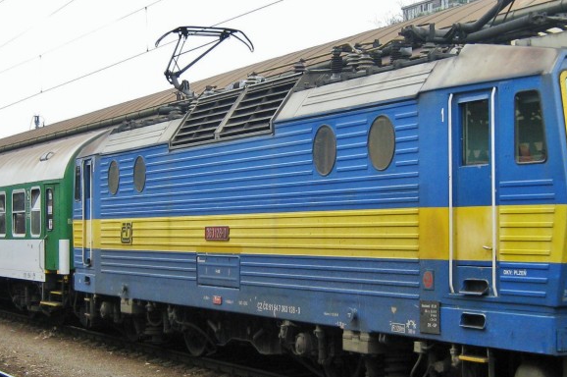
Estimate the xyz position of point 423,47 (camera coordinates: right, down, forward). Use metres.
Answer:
(1.44, -1.45, 10.63)

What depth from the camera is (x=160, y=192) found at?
15.1 metres

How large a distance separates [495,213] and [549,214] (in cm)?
61

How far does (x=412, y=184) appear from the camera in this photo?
983cm

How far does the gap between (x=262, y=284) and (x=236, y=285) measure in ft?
2.15

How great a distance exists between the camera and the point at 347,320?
1080 centimetres

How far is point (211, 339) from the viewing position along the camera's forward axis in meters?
15.1

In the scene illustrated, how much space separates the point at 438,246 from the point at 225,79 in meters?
15.0

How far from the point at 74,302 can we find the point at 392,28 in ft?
25.9

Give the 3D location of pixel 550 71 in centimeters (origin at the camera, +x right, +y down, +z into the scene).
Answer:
(221, -97, 852)

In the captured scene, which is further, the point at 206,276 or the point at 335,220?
the point at 206,276

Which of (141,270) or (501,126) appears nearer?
(501,126)

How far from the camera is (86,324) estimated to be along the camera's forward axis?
1912cm

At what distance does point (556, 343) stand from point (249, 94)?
6300 mm

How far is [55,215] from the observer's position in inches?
774

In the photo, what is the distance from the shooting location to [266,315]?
1229 centimetres

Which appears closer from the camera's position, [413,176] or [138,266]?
[413,176]

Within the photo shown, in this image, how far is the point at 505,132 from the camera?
349 inches

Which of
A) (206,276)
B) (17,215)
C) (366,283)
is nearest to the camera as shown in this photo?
(366,283)

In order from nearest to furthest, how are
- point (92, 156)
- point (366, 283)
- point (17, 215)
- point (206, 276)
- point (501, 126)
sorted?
point (501, 126)
point (366, 283)
point (206, 276)
point (92, 156)
point (17, 215)

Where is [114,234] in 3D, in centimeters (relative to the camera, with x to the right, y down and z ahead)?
(-275, 74, 1683)

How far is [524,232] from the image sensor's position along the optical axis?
8609 millimetres

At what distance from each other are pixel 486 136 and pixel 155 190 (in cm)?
718
